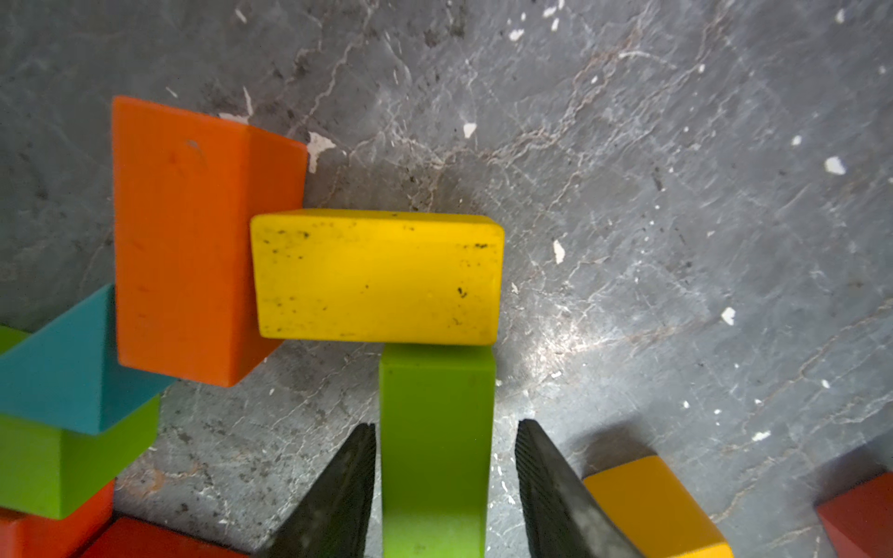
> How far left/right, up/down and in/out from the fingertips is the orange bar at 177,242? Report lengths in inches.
Left: 2.3 inches, then up: 2.4 inches, then forward: 0.0 inches
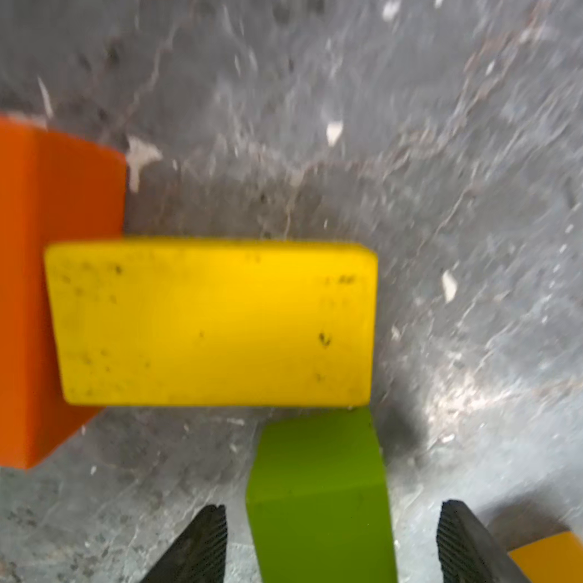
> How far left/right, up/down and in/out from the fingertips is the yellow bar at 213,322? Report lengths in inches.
Left: 0.8 inches, then up: 2.3 inches, then back: 0.1 inches
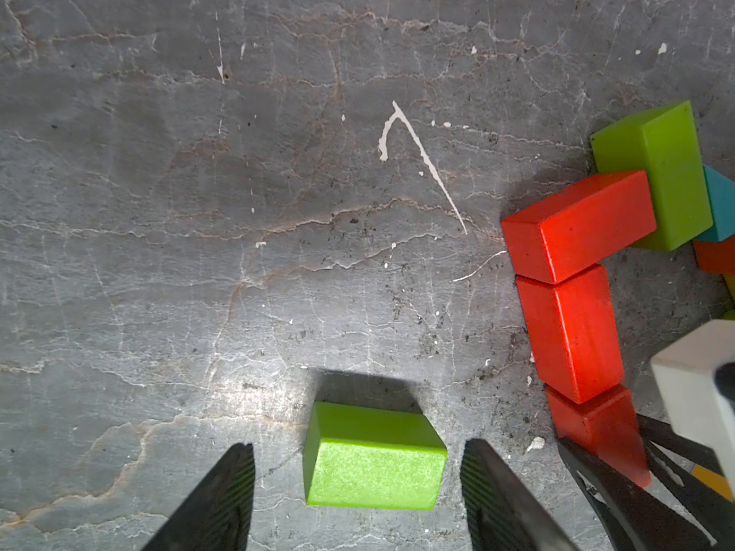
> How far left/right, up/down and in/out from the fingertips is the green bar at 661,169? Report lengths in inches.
Right: 5.6 inches, then up: 2.0 inches, then forward: 4.1 inches
